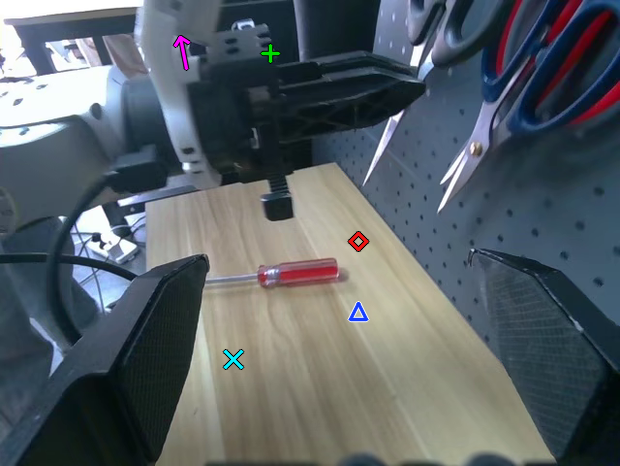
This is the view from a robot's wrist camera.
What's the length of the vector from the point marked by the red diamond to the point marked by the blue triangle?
approx 10.5 cm
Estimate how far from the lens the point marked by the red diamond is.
I'd say 45.6 cm.
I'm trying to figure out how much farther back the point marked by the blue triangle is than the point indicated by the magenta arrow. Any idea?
22.1 cm farther.
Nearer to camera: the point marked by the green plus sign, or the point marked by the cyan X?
Looks like the point marked by the green plus sign.
